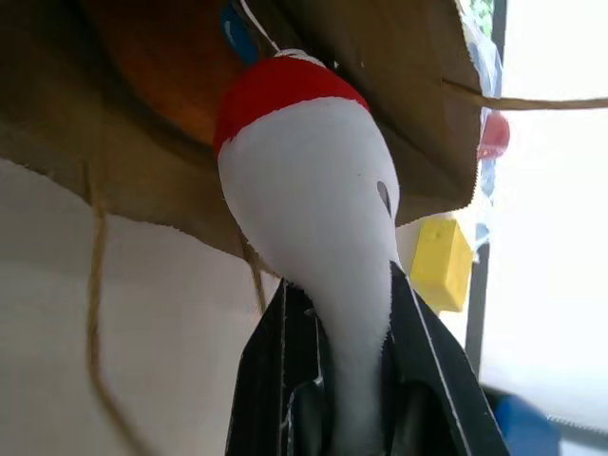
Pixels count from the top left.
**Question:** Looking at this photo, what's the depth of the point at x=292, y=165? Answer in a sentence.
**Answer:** In this image, the depth of the point at x=292, y=165 is roughly 2.8in.

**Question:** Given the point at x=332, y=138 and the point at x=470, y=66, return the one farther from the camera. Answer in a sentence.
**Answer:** In terms of distance to the camera, between the point at x=332, y=138 and the point at x=470, y=66 the larger belongs to the point at x=470, y=66.

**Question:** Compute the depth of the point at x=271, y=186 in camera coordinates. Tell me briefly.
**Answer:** The camera is separated from the point at x=271, y=186 by 2.9in.

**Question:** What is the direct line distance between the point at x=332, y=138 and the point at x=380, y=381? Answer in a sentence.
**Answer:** In the real scene, the point at x=332, y=138 and the point at x=380, y=381 are separated by 1.8in, point to point.

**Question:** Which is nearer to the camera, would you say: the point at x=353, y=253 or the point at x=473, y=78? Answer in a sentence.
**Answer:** When the point at x=353, y=253 and the point at x=473, y=78 are compared by distance to the camera, the closer is the point at x=353, y=253.

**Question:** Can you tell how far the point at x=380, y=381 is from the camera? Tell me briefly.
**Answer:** The point at x=380, y=381 lies at roughly 2.4in from the camera.

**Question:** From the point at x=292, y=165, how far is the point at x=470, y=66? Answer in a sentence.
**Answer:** distance from the point at x=292, y=165 to the point at x=470, y=66 is roughly 3.1in

